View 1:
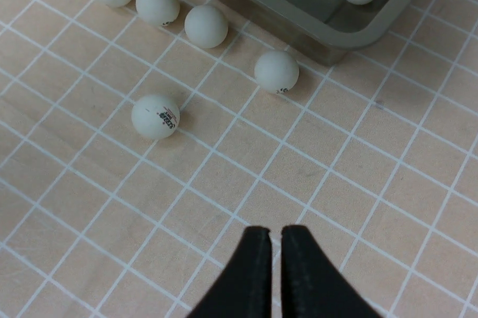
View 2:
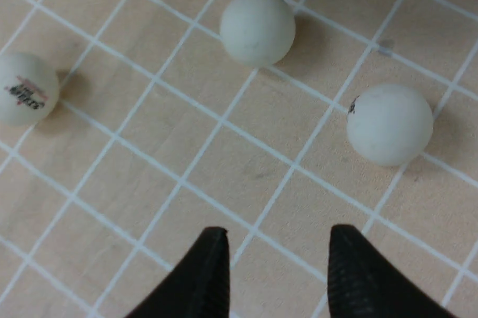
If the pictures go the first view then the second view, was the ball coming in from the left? Yes
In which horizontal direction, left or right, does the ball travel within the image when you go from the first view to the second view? Right
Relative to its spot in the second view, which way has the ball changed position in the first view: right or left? Left
